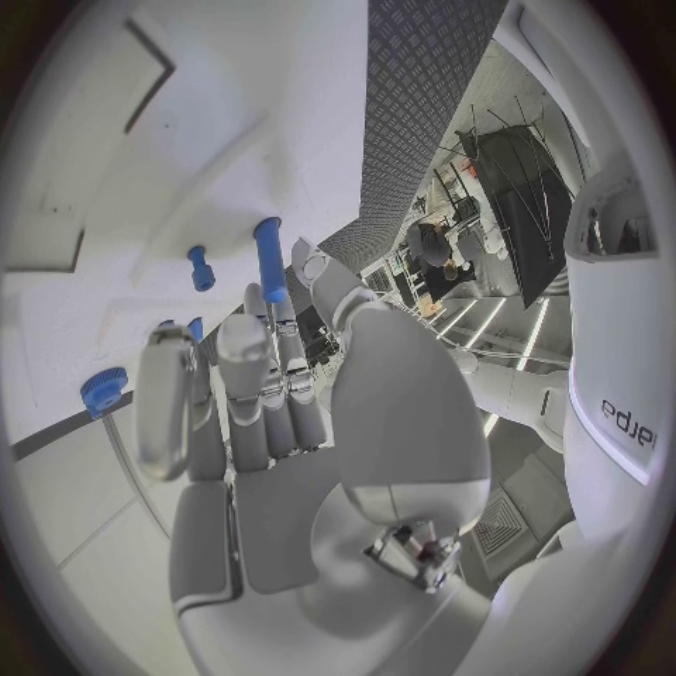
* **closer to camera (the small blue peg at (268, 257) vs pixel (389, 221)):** the small blue peg at (268, 257)
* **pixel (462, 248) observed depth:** 73.3 in
